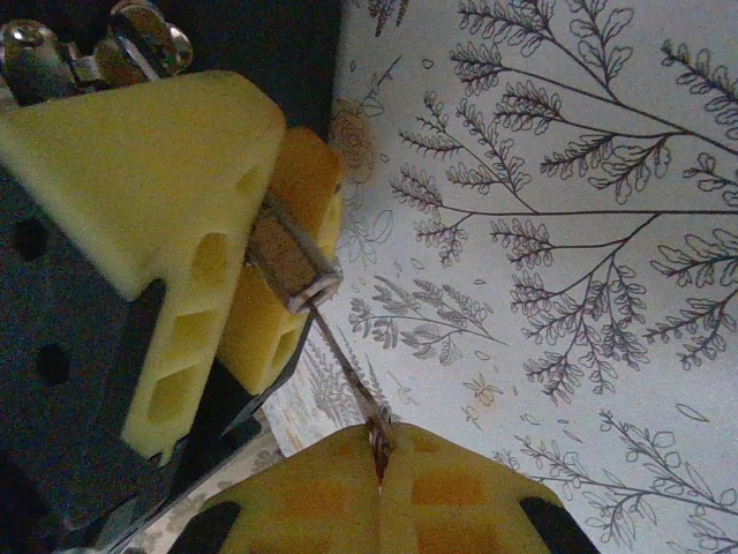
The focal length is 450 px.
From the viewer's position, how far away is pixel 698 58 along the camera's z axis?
0.219 feet

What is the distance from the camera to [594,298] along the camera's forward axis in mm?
99

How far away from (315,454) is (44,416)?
40mm

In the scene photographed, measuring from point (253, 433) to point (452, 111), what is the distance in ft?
0.346

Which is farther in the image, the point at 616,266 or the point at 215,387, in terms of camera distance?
the point at 215,387

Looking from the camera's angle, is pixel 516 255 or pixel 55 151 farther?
pixel 516 255

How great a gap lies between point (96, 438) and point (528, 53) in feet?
0.328

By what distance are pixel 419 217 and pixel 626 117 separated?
72mm

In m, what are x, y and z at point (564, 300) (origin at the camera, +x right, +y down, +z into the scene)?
(0.046, 0.006, 0.107)

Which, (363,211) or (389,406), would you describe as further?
(389,406)

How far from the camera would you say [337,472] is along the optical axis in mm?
72

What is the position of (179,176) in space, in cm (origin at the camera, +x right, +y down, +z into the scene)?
(-2.7, -1.4, 6.3)

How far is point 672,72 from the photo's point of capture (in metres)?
0.070

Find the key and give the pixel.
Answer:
(346, 364)

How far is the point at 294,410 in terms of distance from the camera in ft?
1.501

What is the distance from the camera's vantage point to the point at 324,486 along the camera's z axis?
0.236 ft

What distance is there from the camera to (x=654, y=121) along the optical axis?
0.246 feet

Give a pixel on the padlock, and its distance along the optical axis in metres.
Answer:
(286,256), 0.081 metres

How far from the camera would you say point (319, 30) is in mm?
139
